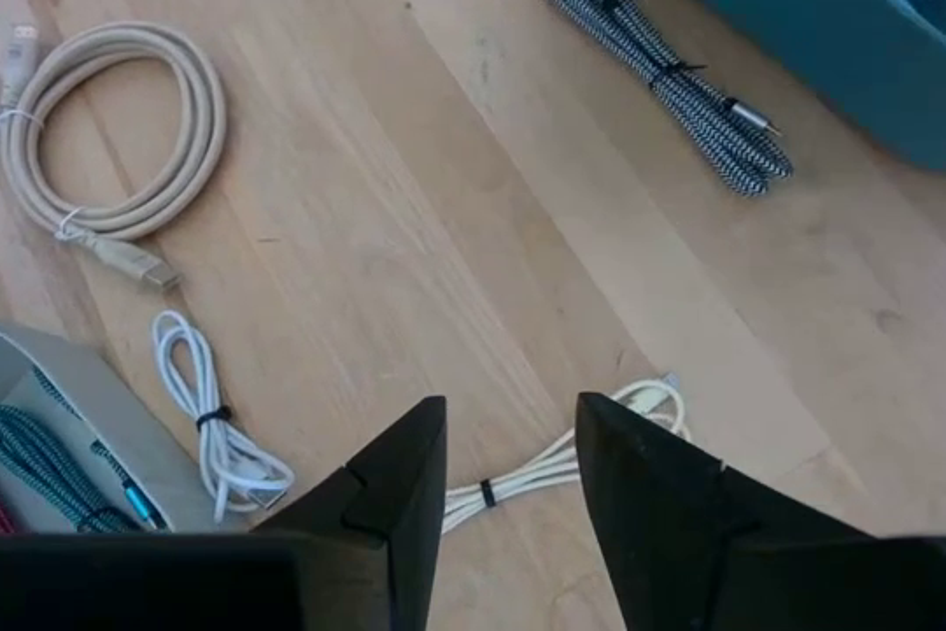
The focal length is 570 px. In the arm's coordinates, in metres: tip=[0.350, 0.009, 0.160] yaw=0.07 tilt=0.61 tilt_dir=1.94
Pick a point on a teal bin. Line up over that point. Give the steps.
Teal bin: pixel (925, 95)
Where the gripper would land: (550, 434)
Offset right in the image ≈ 0.144 m
Offset up in the image ≈ 0.121 m
Image right, in the arm's axes = (cos(yaw), sin(yaw)) = (cos(0.07), sin(0.07)) = (0.998, 0.070)
Image up, in the arm's axes = (-sin(yaw), cos(yaw)) = (-0.070, 0.998)
Move = offset right × image right + offset up × image up = 0.144 × (0.998, 0.070) + 0.121 × (-0.070, 0.998) = (0.135, 0.131) m
Target = tip + move = (0.350, 0.009) + (0.135, 0.131) = (0.485, 0.140) m
Distance to move = √(0.135² + 0.131²) = 0.188 m
Lined up before the move (within 0.02 m)? 0.188 ≥ 0.02, so no
